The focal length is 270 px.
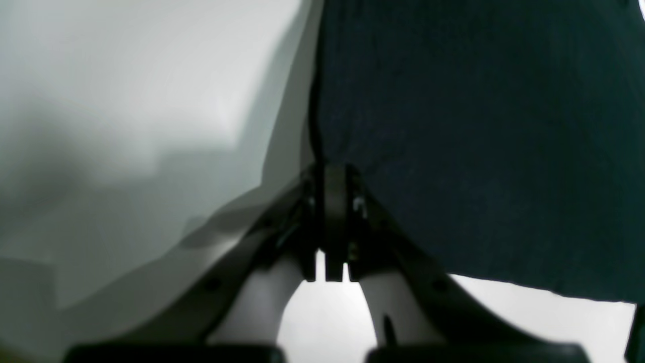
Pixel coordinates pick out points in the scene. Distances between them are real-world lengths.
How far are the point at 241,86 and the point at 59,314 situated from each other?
120 mm

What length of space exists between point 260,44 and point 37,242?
0.127m

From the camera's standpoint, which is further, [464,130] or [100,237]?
[464,130]

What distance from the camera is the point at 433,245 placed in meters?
0.150

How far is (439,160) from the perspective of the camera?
157 mm

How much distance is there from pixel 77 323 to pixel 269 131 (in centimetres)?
11.1

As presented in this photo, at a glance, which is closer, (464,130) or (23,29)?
(23,29)

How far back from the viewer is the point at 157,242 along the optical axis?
11.6cm

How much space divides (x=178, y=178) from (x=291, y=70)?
0.077 m

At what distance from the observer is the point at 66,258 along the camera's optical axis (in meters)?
0.105

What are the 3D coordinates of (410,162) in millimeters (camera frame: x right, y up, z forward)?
(45, 12, 150)

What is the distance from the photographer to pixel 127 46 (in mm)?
118

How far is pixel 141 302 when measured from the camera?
11.2 centimetres

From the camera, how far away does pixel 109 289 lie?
10.9cm

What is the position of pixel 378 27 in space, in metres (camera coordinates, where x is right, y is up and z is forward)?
(0.028, 0.086, 0.150)

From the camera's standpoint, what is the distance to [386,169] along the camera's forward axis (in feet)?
0.473

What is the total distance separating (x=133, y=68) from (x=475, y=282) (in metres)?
0.205

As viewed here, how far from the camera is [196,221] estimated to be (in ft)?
0.398

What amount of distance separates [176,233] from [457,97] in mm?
168

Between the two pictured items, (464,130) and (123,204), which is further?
(464,130)

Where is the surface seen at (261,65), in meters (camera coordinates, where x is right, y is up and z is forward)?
(-0.034, 0.061, 0.139)
